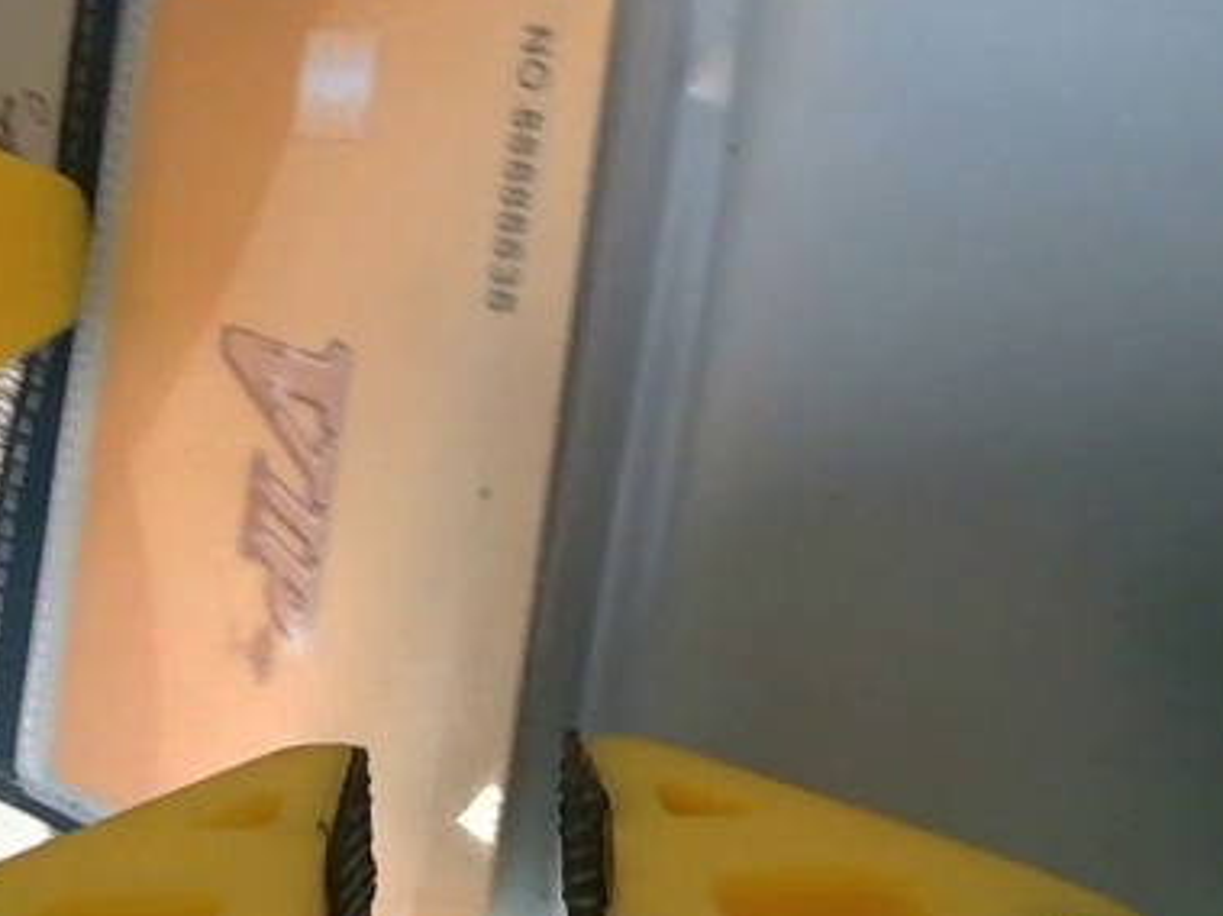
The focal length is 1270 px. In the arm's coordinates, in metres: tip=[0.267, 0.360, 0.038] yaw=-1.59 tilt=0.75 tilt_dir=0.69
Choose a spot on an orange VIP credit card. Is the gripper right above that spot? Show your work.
Orange VIP credit card: at (346, 230)
Where the gripper would land: (558, 754)
Error right in the picture ≈ -0.019 m
Error up in the picture ≈ 0.047 m
Picture right, in the arm's axes = (cos(yaw), sin(yaw)) = (cos(-1.59), sin(-1.59)) = (-0.019, -1.000)
Picture up, in the arm's axes = (-sin(yaw), cos(yaw)) = (1.000, -0.019)
Move = error right * picture right + error up * picture up = -0.019 * (-0.019, -1.000) + 0.047 * (1.000, -0.019) = (0.047, 0.018) m
New position = tip + move = (0.267, 0.360) + (0.047, 0.018) = (0.314, 0.378) m
Length of the move = sqrt(0.047^2 + 0.018^2) = 0.050 m
Lined up (within 0.02 m)? 0.050 >= 0.02, so no
